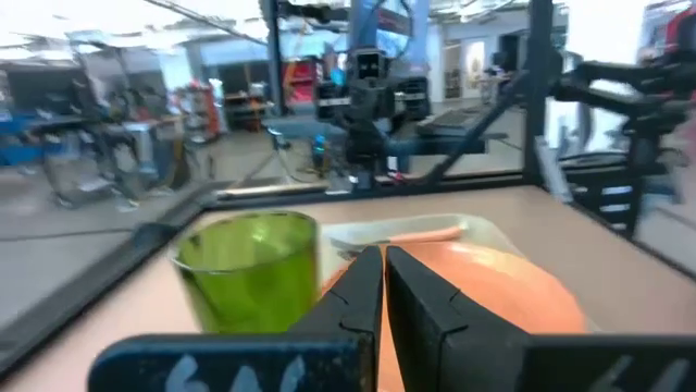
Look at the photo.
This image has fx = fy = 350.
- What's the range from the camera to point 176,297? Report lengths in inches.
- 19.0 inches
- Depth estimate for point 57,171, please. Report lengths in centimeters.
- 395.9 centimeters
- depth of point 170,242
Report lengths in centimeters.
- 67.7 centimeters
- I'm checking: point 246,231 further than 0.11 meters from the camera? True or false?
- true
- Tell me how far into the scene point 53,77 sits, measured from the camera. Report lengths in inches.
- 143.5 inches
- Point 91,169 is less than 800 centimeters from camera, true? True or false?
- true
